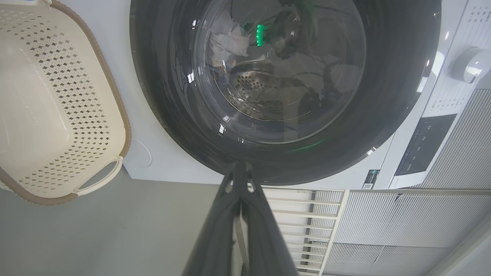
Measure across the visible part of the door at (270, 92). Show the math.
Physical size ≈ 43.6 cm
Opposite edges: (144, 92), (414, 92)
Apparent size = 414 − 144 = 270 px
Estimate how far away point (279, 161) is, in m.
0.387
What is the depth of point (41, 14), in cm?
26.6
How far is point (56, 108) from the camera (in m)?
0.375
